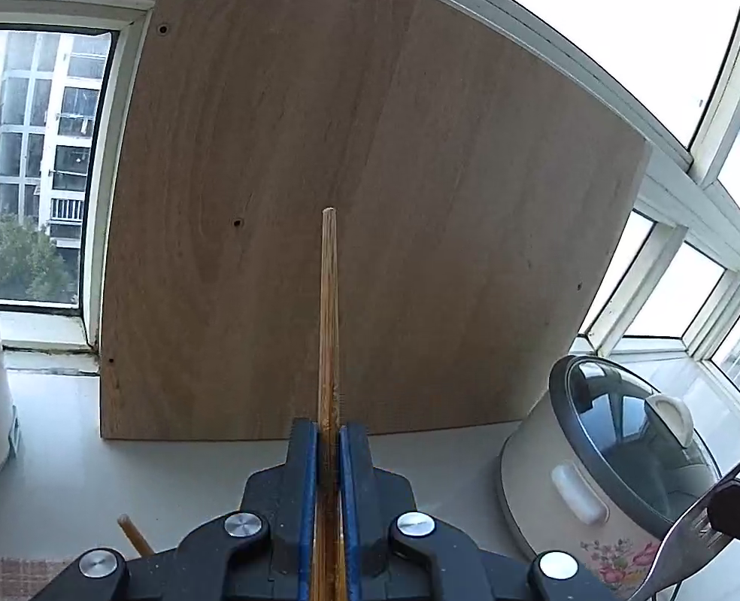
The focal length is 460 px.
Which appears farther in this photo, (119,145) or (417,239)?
(417,239)

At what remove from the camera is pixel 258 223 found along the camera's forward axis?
0.323 m

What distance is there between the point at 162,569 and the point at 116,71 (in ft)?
1.148

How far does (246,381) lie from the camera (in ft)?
1.255

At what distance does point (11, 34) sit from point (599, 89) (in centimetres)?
65.2

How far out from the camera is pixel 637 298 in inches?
33.08

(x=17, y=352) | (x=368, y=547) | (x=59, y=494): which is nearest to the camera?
(x=368, y=547)

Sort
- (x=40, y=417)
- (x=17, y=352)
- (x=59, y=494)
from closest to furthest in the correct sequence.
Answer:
(x=59, y=494), (x=40, y=417), (x=17, y=352)

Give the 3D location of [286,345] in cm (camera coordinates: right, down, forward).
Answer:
(-7.0, 3.8, 38.3)

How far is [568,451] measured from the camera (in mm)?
365

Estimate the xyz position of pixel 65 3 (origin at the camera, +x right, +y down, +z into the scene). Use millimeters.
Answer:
(-204, -212, 221)

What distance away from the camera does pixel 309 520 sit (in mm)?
80

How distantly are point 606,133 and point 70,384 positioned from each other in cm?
61.2

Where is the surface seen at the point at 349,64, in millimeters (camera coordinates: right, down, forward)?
(-11, -166, 295)

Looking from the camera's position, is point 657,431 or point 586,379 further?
point 586,379

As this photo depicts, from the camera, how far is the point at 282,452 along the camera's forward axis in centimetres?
42.1

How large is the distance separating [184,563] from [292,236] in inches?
11.54

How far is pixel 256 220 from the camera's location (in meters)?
0.321

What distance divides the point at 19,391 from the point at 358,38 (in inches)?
16.52

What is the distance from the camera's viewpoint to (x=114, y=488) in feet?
1.021

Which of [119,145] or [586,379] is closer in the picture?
[119,145]

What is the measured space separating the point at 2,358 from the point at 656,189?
2.749 ft

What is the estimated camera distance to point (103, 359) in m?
0.313
